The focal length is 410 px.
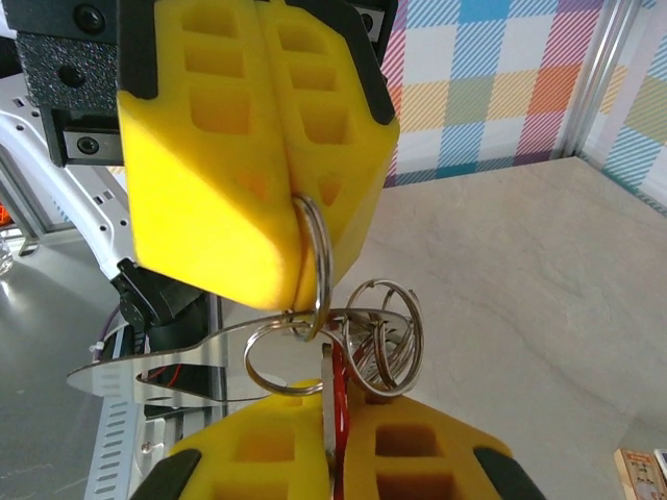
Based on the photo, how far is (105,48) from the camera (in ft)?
0.333

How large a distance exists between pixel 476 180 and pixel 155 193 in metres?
0.767

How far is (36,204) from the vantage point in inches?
26.10

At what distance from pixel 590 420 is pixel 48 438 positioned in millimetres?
559

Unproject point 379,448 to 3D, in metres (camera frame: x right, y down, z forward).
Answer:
(0.009, 0.035, 0.072)

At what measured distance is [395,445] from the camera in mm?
73

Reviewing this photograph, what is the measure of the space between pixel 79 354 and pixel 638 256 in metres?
0.770

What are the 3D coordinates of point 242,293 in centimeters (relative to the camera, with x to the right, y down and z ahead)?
(-1.4, 0.7, 6.9)

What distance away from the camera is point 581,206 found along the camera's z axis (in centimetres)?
68.6

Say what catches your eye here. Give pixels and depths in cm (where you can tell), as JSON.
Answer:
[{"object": "keyring", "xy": [384, 349]}, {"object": "red tag", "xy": [340, 402], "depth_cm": 7.3}]

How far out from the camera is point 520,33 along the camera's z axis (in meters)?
0.685

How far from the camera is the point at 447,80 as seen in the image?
2.325 feet

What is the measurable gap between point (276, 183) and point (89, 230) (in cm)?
39.0

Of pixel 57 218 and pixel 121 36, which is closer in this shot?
pixel 121 36

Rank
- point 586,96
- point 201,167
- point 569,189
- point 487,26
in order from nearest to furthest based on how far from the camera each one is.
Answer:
point 201,167 → point 487,26 → point 569,189 → point 586,96

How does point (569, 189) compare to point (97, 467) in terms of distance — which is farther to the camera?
point (569, 189)

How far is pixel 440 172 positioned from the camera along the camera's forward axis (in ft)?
2.727

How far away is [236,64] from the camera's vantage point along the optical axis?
7.6 cm
